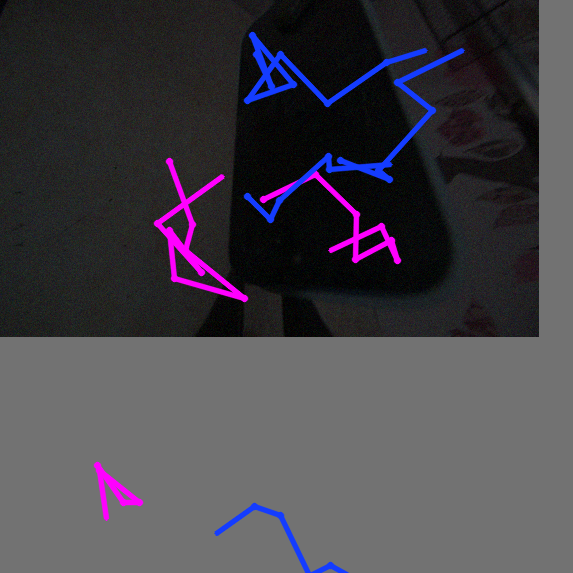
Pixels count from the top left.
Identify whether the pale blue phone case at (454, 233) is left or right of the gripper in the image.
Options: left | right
right
